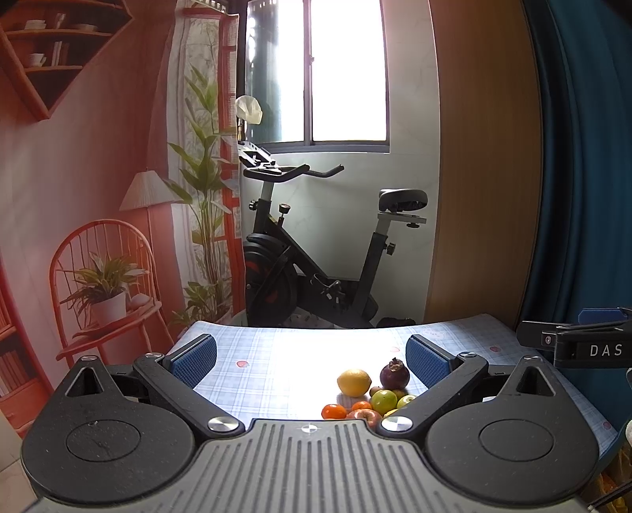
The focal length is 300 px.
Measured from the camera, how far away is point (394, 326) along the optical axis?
4.889 ft

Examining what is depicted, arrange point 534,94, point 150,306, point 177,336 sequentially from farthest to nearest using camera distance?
point 177,336 → point 150,306 → point 534,94

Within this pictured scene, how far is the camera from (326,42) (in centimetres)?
138.7

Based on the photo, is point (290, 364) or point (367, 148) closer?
point (290, 364)

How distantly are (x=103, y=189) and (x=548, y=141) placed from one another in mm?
1291

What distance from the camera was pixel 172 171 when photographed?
3.085ft

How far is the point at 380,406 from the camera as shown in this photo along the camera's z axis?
0.455 m

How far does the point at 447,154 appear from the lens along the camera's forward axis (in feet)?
2.324

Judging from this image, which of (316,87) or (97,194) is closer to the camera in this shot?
(97,194)

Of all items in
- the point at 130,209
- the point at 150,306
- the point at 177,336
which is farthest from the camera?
the point at 177,336

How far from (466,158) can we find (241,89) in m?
1.538

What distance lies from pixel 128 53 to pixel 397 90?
121.7cm

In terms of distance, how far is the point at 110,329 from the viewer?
2.585 feet

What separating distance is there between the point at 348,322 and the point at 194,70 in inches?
50.69

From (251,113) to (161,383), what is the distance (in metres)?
1.807

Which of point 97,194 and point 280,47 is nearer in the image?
point 97,194

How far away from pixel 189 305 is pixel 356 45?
163.9 centimetres

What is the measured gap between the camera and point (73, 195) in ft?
2.015

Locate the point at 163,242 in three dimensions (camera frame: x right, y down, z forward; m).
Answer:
(-0.524, -0.094, 0.961)

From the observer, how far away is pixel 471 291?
793 mm

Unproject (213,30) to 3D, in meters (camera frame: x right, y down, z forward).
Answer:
(-0.417, -1.029, 0.917)

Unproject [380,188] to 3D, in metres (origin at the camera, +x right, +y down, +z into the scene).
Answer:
(0.345, -0.395, 1.402)

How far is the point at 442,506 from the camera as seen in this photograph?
3.5 cm
